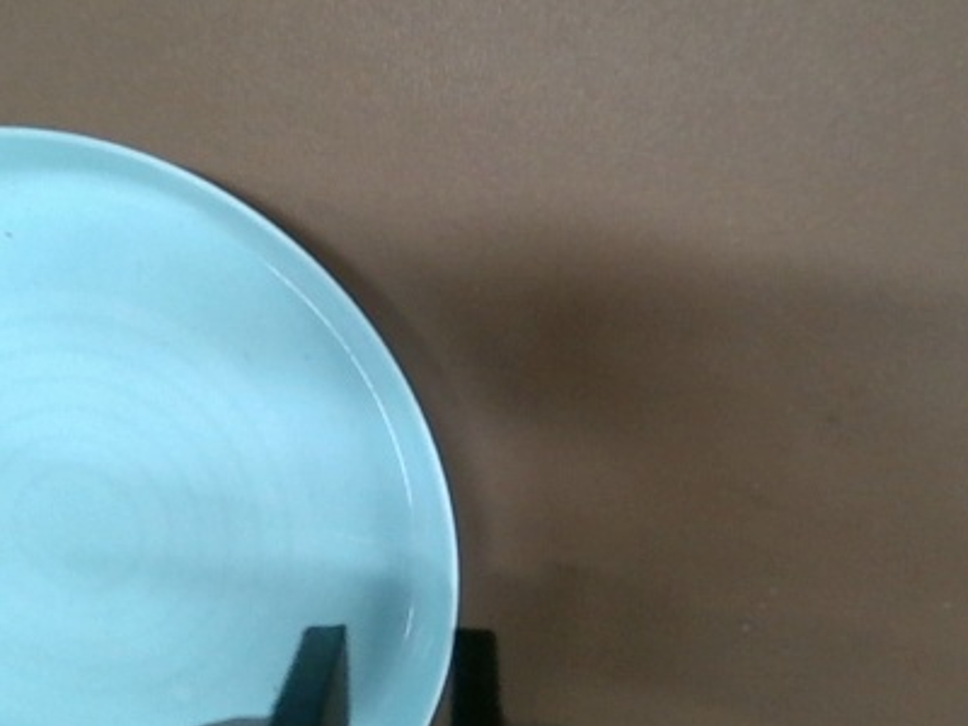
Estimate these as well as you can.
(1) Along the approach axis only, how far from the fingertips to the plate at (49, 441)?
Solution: 1.8 inches
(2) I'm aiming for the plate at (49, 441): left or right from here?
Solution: left
